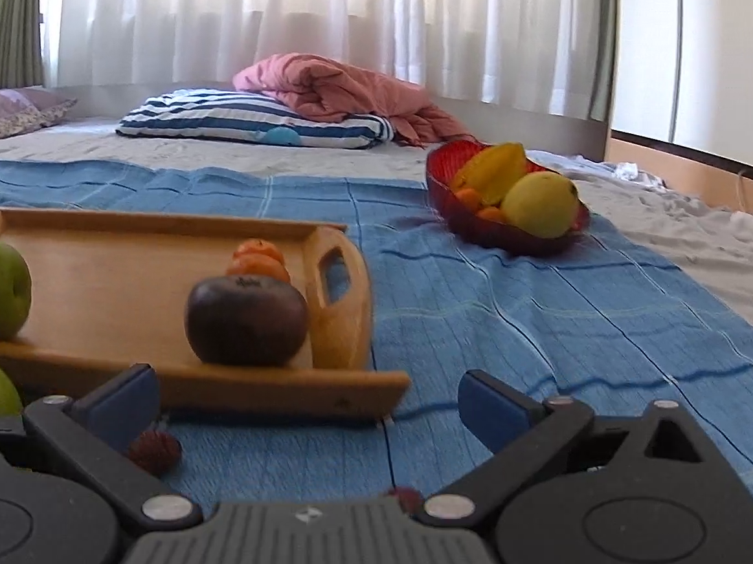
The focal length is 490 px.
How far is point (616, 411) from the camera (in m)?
0.219
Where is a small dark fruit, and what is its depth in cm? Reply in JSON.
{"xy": [242, 321], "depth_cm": 22.3}
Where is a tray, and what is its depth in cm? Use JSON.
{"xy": [112, 277], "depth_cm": 34.2}
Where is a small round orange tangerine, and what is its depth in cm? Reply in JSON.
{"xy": [252, 262], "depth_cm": 29.9}
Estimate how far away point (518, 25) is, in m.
1.548
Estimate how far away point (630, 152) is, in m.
1.355
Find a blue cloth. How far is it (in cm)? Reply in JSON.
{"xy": [605, 324], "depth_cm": 32.7}
